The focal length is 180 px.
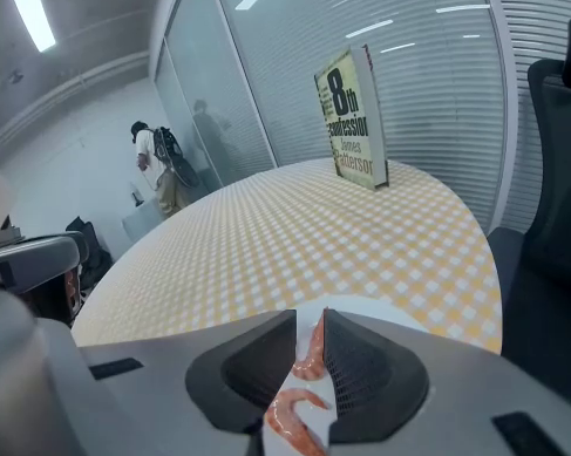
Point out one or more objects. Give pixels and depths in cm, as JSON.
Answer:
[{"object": "orange shrimp", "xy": [312, 352], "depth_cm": 12.6}, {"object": "plate", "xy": [381, 307], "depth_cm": 12.3}]

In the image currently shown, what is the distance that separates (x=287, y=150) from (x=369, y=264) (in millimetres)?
905

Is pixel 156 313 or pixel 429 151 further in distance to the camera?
pixel 429 151

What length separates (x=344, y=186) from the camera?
0.37 meters

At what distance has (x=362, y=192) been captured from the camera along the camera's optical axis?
12.31 inches

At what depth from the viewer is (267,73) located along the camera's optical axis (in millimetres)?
710

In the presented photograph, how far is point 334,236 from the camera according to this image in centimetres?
23.7

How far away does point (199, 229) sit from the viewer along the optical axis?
46.7cm

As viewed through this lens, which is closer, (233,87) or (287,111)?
(287,111)

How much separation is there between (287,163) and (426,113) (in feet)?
2.42

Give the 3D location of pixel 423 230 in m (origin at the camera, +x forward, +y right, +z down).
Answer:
(0.179, 0.168, 0.004)

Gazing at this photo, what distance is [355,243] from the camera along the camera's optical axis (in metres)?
0.21

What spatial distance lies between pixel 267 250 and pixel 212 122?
60.68 inches

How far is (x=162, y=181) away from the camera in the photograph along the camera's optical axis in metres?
1.92

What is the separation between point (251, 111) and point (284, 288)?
1097mm

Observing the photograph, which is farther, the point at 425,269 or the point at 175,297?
the point at 175,297

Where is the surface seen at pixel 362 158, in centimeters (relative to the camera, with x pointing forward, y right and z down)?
(29.4, 14.1, -12.9)

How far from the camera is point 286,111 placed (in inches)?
30.89
